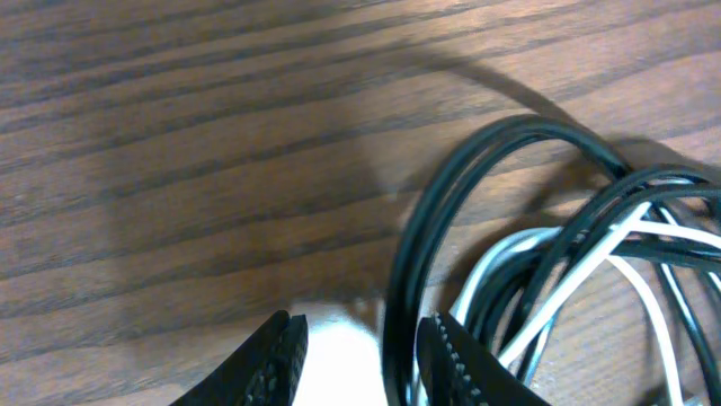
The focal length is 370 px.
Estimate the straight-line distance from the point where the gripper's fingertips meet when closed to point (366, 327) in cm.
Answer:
1.4

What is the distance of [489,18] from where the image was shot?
10.4 centimetres

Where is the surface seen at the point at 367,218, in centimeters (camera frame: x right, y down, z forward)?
(0.1, 0.4, 10.4)

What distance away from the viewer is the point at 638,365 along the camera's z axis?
0.132 m

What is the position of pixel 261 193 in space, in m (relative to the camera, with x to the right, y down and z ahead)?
(-0.027, -0.003, 0.098)

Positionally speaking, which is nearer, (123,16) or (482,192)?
(123,16)

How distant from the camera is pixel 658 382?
135 millimetres

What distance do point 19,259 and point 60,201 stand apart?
17 millimetres

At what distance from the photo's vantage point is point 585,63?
0.368 feet

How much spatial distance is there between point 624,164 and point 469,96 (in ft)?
0.187

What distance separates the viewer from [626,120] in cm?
11.8

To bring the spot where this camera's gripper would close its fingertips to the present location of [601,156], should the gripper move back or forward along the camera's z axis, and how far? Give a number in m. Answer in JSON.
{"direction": "forward", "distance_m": 0.018}

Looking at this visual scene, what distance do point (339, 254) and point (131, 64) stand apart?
0.071 metres

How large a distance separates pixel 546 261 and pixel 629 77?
0.066 metres

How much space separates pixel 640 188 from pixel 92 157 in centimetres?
15.4

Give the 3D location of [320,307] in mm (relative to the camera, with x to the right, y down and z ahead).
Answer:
(-12, 30, 105)

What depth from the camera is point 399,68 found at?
0.101 metres

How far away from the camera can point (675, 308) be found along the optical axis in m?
0.132

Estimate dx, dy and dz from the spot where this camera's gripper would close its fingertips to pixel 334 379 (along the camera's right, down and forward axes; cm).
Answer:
(-0.8, 1.9, 1.3)

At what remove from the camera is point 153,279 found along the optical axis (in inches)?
3.74

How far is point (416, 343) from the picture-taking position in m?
0.102

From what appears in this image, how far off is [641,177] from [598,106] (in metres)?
0.025

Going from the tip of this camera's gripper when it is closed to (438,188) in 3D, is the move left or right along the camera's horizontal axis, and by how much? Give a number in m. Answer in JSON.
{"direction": "right", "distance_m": 0.023}

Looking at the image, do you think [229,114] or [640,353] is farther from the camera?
[640,353]
